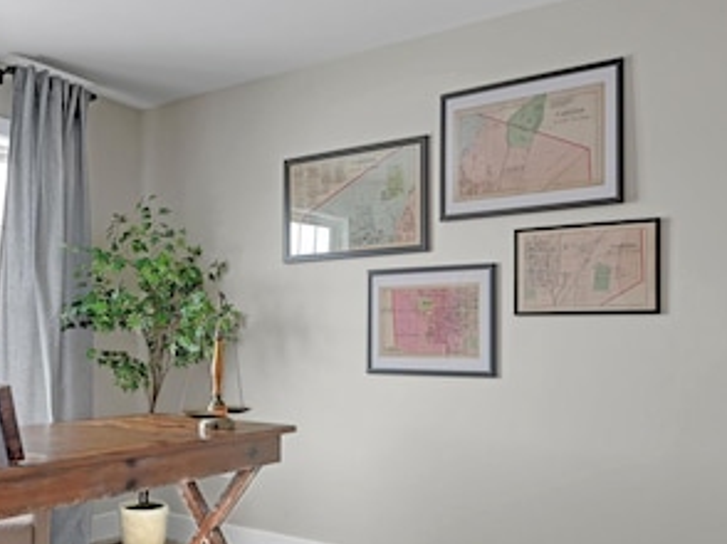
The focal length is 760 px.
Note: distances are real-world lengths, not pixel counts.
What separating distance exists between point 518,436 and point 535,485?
211 millimetres

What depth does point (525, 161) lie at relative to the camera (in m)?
3.36

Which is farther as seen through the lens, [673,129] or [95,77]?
[95,77]

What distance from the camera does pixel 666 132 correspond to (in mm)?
3128

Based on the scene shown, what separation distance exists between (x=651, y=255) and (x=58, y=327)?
8.85ft

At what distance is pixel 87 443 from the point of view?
2.20 m

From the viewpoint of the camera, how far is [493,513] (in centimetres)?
329

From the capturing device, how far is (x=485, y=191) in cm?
344

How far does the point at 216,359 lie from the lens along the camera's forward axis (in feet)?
8.89

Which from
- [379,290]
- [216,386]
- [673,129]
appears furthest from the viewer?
[379,290]

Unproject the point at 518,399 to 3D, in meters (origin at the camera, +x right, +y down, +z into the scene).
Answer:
(0.63, 0.55, 3.30)

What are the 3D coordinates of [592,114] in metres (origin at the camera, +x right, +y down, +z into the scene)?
(0.87, -0.60, 3.26)

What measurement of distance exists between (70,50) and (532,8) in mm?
2104

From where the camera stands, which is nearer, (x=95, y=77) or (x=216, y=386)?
(x=216, y=386)

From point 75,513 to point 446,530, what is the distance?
180 centimetres

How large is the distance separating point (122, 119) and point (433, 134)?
192cm

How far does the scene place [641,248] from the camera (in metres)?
3.11

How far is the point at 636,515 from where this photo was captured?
119 inches

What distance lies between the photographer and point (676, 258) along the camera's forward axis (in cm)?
307

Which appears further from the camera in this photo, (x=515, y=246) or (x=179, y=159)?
(x=179, y=159)

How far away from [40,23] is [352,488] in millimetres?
2566

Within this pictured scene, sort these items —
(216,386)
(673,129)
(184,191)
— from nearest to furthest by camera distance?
(216,386) → (673,129) → (184,191)

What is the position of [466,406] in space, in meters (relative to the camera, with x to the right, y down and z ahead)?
(0.43, 0.60, 3.41)
